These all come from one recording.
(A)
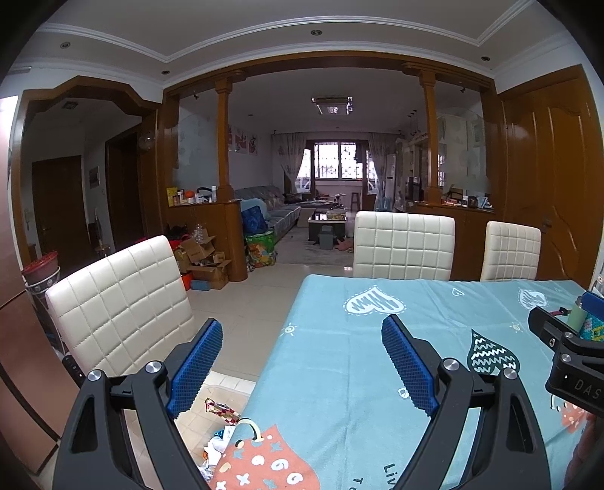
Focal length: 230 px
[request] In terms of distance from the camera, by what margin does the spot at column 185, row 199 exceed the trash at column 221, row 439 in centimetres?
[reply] 192.2 cm
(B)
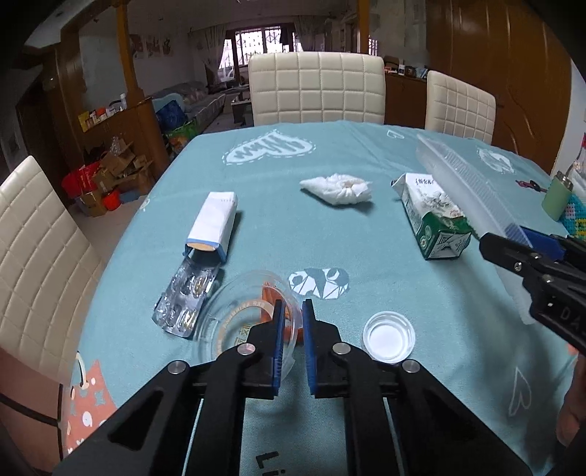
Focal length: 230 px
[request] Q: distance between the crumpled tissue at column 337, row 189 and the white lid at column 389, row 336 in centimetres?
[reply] 16.2 cm
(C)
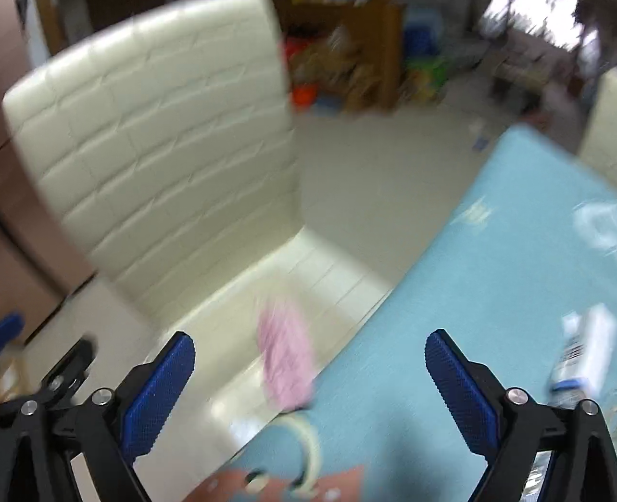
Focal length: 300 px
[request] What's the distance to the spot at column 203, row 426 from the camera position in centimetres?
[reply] 39.0 cm
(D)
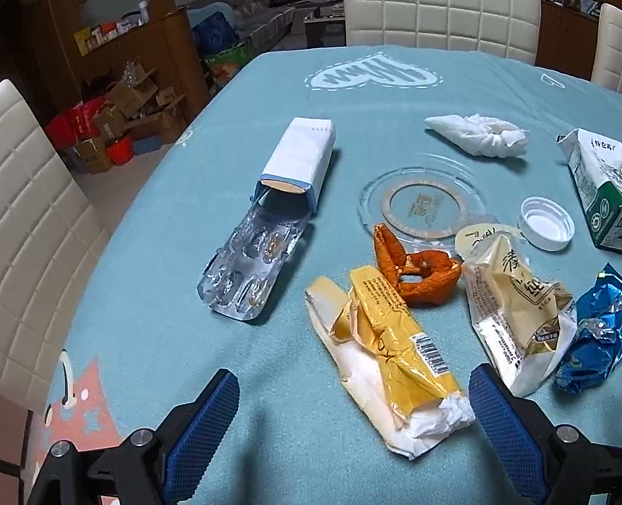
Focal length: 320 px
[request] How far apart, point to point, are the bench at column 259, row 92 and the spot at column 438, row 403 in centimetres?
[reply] 37.8 cm
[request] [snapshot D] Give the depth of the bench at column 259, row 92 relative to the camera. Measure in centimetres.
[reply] 36.1 cm
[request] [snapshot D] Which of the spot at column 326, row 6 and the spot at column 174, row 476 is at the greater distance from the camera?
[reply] The spot at column 326, row 6
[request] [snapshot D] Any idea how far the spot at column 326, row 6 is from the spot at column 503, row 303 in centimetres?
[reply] 480.2 cm
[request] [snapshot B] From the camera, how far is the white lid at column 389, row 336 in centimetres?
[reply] 14.8 cm
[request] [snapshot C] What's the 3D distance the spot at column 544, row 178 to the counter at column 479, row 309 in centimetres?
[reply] 25.3 cm
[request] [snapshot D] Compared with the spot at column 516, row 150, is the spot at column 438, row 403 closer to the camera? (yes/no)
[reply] Yes
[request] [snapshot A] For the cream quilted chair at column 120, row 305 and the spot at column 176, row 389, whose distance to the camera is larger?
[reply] The cream quilted chair at column 120, row 305
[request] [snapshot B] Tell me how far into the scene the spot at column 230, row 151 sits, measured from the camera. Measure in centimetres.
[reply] 38.8 cm
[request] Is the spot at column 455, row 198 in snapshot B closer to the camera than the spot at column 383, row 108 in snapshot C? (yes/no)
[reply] Yes
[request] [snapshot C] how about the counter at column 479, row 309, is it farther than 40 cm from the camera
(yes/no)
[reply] No
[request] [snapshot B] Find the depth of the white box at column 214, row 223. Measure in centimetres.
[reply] 20.6 cm
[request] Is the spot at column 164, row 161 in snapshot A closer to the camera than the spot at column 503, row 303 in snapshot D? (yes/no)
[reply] No
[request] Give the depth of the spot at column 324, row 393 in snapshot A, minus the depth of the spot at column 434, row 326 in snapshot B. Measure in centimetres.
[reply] 17.8 cm
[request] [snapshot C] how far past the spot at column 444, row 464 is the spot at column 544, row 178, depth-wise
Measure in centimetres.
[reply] 16.5 cm
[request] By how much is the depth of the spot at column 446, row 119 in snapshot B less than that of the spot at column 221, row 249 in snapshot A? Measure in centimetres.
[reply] 177.8 cm
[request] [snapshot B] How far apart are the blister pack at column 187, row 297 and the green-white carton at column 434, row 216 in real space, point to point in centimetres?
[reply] 23.1 cm
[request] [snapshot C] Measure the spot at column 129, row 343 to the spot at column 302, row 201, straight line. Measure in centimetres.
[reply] 100.1 cm
